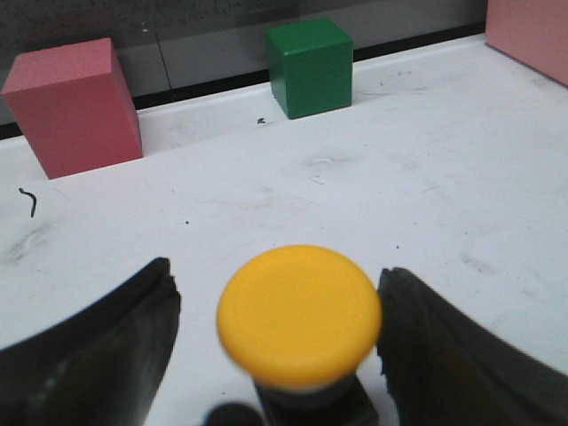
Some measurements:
If image x increased to the left instead, would the x of the green cube located at [311, 52] minus the x of the pink cube located at [66, 93] be positive or negative?
a. positive
b. negative
Answer:
b.
If the green cube located at [311, 52] and the pink cube located at [66, 93] were swept leftward together in the camera's view, which of the green cube located at [311, 52] or the pink cube located at [66, 93] would be at the back, liable to be bumped from behind?
a. the green cube
b. the pink cube
Answer:
a.
